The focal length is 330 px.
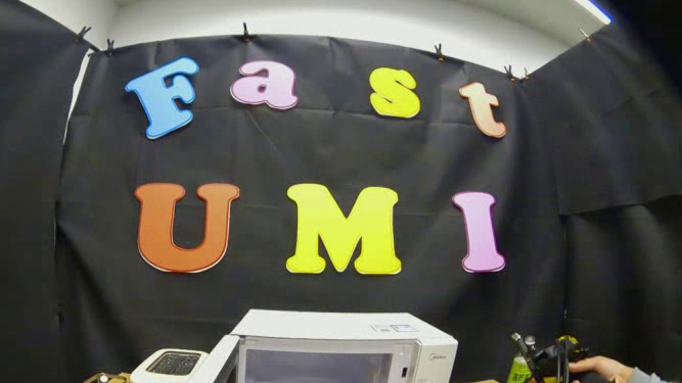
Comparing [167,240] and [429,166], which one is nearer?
[167,240]

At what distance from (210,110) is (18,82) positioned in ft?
2.11

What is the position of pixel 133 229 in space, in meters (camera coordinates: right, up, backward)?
(-0.580, -0.103, -0.783)

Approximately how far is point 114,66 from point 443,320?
1.49 m

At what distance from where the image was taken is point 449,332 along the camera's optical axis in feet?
2.94

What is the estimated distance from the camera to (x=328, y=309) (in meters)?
0.87

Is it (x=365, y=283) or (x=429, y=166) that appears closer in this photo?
(x=365, y=283)

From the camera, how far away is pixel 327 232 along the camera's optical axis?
37.13 inches

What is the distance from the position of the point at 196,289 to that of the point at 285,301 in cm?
25.4

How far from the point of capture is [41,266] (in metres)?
0.60

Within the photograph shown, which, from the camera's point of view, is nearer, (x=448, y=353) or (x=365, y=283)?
(x=448, y=353)

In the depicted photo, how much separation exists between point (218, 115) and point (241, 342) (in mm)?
797

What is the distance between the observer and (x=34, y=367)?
45.6 cm

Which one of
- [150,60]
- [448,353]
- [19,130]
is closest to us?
[448,353]

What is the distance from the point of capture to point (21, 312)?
0.48 m

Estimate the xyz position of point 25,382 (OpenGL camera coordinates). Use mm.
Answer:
(-806, -545, -403)

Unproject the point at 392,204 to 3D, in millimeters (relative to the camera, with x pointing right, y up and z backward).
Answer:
(160, -41, -1016)

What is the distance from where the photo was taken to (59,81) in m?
0.75

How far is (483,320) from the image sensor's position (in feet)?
3.04

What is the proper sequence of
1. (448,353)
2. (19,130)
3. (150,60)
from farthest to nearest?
1. (150,60)
2. (19,130)
3. (448,353)

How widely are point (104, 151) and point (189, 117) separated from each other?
0.30 meters

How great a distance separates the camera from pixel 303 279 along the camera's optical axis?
0.88m

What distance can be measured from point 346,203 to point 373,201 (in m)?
0.09
